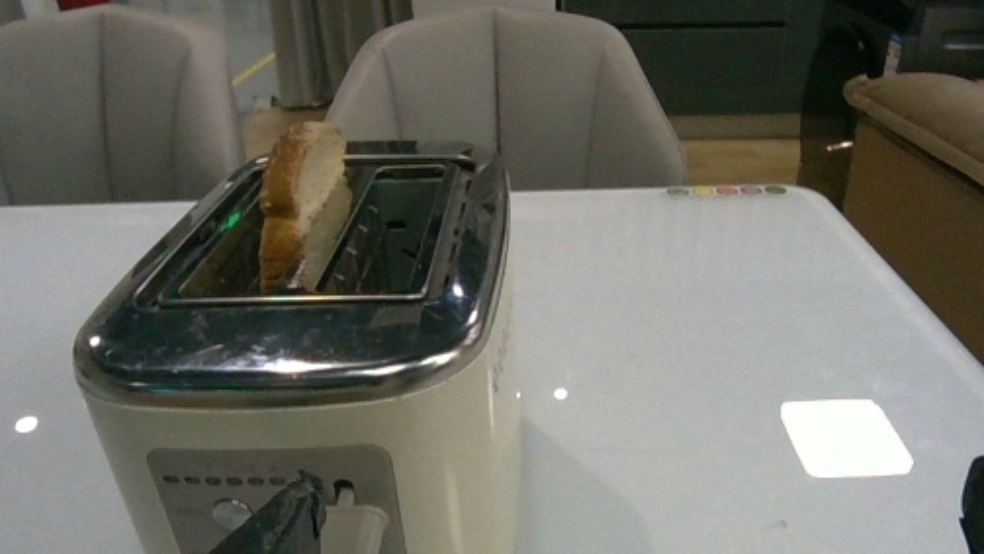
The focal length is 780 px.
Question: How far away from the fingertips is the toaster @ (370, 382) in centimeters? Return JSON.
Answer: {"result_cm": 16.3}

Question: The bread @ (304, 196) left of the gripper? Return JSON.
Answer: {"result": true}

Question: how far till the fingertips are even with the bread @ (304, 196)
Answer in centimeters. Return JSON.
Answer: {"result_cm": 24.0}

